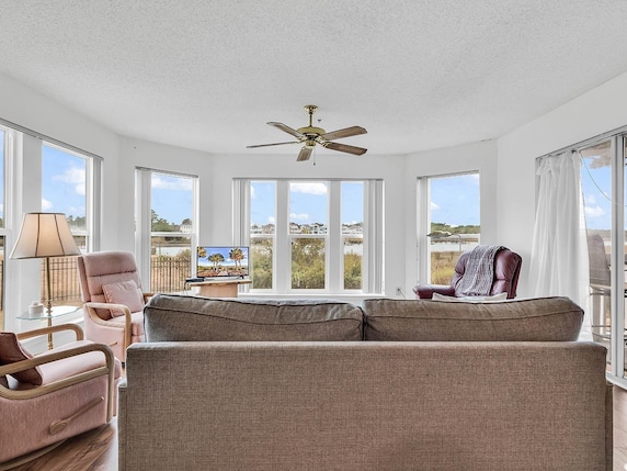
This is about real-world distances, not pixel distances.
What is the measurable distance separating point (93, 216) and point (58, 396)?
9.39ft

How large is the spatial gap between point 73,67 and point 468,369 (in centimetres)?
324

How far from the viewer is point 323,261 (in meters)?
5.64

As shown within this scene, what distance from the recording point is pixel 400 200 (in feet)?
18.1

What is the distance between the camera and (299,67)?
2.67m

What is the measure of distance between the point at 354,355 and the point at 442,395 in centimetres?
32

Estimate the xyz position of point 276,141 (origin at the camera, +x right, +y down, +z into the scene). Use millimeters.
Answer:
(-487, -1244, 4741)

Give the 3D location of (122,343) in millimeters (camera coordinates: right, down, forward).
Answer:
(-1608, 903, 2989)

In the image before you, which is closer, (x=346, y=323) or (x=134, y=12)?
(x=346, y=323)

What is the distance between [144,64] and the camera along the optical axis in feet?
8.57

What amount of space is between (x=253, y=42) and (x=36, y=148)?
93.6 inches

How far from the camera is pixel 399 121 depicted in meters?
3.91

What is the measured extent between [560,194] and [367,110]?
204 cm

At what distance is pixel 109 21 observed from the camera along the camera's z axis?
6.89 ft

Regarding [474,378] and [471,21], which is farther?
[471,21]

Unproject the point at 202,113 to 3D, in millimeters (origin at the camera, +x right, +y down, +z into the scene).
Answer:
(-1145, -1250, 3673)

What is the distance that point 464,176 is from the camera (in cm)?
507

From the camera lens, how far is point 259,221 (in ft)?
18.4

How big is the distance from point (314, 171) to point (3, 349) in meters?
4.35

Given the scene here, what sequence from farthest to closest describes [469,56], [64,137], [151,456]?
[64,137]
[469,56]
[151,456]

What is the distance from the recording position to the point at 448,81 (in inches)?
115

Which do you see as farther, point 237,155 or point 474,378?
point 237,155

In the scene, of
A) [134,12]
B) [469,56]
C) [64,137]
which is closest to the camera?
[134,12]
